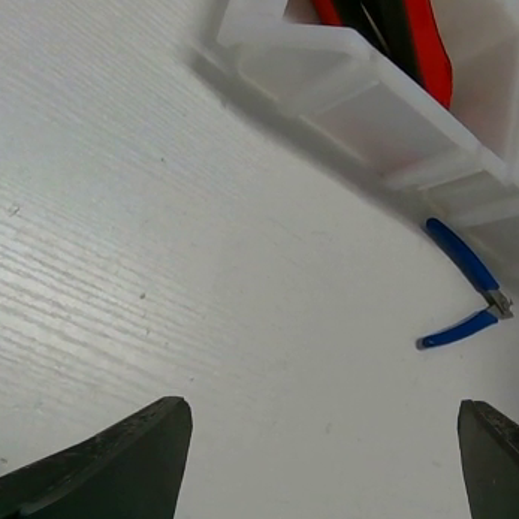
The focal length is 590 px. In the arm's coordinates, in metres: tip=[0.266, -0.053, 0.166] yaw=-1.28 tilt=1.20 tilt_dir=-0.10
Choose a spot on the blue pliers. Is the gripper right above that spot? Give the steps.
Blue pliers: at (462, 255)
Spot straight below the gripper: (91, 421)
Offset right in the image ≈ 0.252 m
Offset up in the image ≈ 0.128 m
Image right, in the arm's axes = (cos(yaw), sin(yaw)) = (cos(-1.28), sin(-1.28)) = (0.287, -0.958)
Image up, in the arm's axes = (-sin(yaw), cos(yaw)) = (0.958, 0.287)
Move = offset right × image right + offset up × image up = 0.252 × (0.287, -0.958) + 0.128 × (0.958, 0.287) = (0.195, -0.205) m
Goal = tip + move = (0.266, -0.053) + (0.195, -0.205) = (0.461, -0.258) m
Length of the move = √(0.195² + (-0.205)²) = 0.283 m
Lined up (within 0.02 m)? 0.283 ≥ 0.02, so no
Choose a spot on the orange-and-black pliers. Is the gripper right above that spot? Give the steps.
Orange-and-black pliers: at (392, 15)
Spot straight below the gripper: (91, 421)
Offset right in the image ≈ 0.124 m
Offset up in the image ≈ 0.230 m
Image right, in the arm's axes = (cos(yaw), sin(yaw)) = (cos(-1.28), sin(-1.28)) = (0.287, -0.958)
Image up, in the arm's axes = (-sin(yaw), cos(yaw)) = (0.958, 0.287)
Move = offset right × image right + offset up × image up = 0.124 × (0.287, -0.958) + 0.230 × (0.958, 0.287) = (0.256, -0.053) m
Goal = tip + move = (0.266, -0.053) + (0.256, -0.053) = (0.522, -0.106) m
Length of the move = √(0.256² + (-0.053)²) = 0.261 m
Lined up (within 0.02 m)? 0.261 ≥ 0.02, so no
